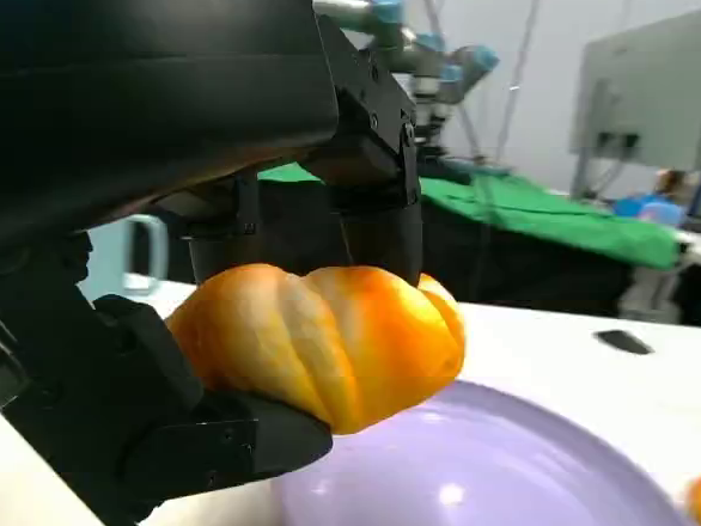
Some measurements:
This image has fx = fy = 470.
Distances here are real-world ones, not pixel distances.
> How far is the spot at <580, 472> away from the spot at <672, 212>? Use a full sentence.
distance from the spot at <580, 472> to the spot at <672, 212> is roughly 1.086 metres
> How far is the spot at <664, 231> away from the spot at <444, 152>? Use a full sentence.
distance from the spot at <664, 231> to the spot at <444, 152> is roughly 0.627 metres
> How far is the spot at <634, 493> away from the spot at <699, 239>? Use a full sentence.
distance from the spot at <634, 493> to the spot at <699, 239> is roughly 1.158 metres
> Let me know whether the spot at <699, 239> is farther from the camera than 1.6 metres.
No
> Looking at this photo, is the spot at <634, 493> or the spot at <444, 152> farther from where the picture was taken? Use a full sentence.
When the spot at <634, 493> and the spot at <444, 152> are compared by camera distance, the farther is the spot at <444, 152>.
> please estimate depth for the spot at <672, 212>
Use a full sentence.
Seen from the camera, the spot at <672, 212> lies at a depth of 1.118 metres.
